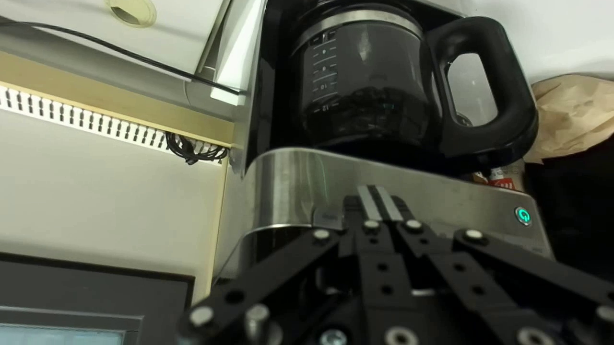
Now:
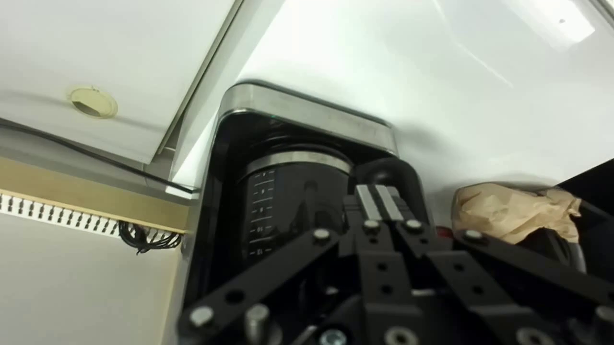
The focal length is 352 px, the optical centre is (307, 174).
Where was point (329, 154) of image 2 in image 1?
[396, 14]
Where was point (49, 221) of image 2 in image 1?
[99, 132]
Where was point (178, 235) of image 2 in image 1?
[224, 148]
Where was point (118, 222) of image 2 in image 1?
[164, 133]
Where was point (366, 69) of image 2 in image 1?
out of view
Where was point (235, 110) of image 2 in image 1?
out of view
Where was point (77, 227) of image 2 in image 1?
[127, 139]
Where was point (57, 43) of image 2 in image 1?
out of view
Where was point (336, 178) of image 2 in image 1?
[405, 38]
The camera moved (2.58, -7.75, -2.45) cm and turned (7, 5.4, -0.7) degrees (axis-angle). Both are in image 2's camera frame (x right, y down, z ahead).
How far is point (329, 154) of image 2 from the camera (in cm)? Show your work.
Match in image 1: (396, 14)
Lens distortion: small
Corrected for the turn = (396, 14) rotated by (-7, -5.4, 0.7) degrees = (360, 67)
Parallax in y = 67 − 154 = -87 px
Pixels from centre = 67 − 174 = -107 px
Depth = (focal length × move down − pixels from centre × move ahead) / parallax = (352 × (-7.75) − (-107) × (-2.45)) / (-87) = (-2728 − 262.15) / (-87) = -2990.15 / (-87) = 34.4 cm
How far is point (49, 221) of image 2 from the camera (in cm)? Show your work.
Match in image 1: (99, 132)
Lens distortion: small
Corrected for the turn = (99, 132) rotated by (-7, -5.4, 0.7) degrees = (54, 171)
Parallax in y = 171 − 221 = -50 px
Pixels from centre = 171 − 174 = -3 px
Depth = (focal length × move down − pixels from centre × move ahead) / parallax = (352 × (-7.75) − (-3) × (-2.45)) / (-50) = (-2728 − 7.35) / (-50) = -2735.35 / (-50) = 54.7 cm
